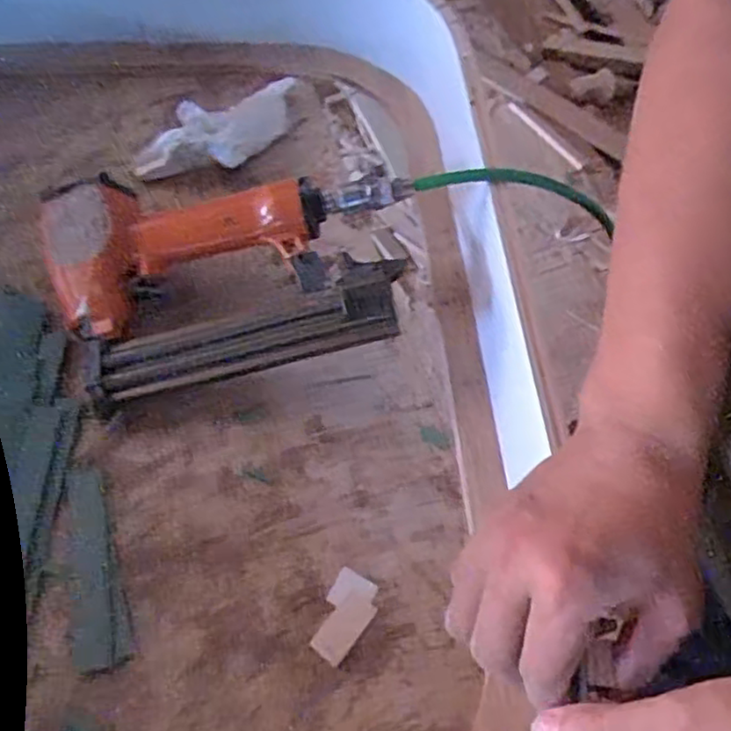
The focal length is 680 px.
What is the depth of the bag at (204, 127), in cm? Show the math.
Edges: (136, 155), (290, 122)
Real size ~ 13.2 cm
Size in pixels = sqrt((290 - 136)**2 + (155 - 122)**2) = 157 px
Depth = focal length * real size / size in pixels = 680 * 13.2 / 157 = 57.2 cm
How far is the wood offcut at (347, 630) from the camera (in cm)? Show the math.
Edges: (365, 597), (321, 657)
Real size ~ 4.5 cm
Size in pixels = sqrt((365 - 321)**2 + (657 - 597)**2) = 74 px
Depth = focal length * real size / size in pixels = 680 * 4.5 / 74 = 41.4 cm
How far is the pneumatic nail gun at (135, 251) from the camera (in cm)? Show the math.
Edges: (46, 269), (407, 269)
Real size ~ 25.0 cm
Size in pixels = 407 - 46 = 361 px
Depth = focal length * real size / size in pixels = 680 * 25.0 / 361 = 47.1 cm
